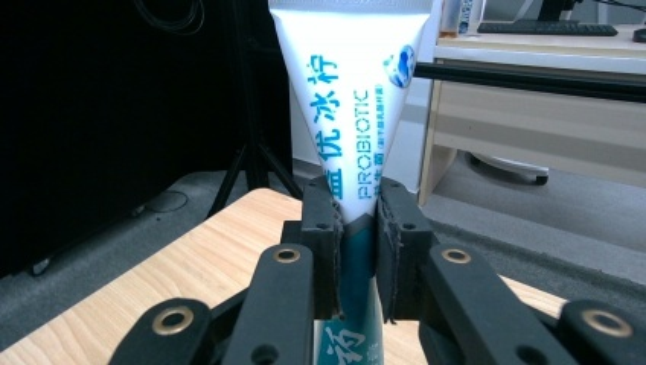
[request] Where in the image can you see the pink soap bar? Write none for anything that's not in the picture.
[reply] none
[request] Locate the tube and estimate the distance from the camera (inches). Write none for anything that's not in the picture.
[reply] x=352, y=99, 3.3 inches
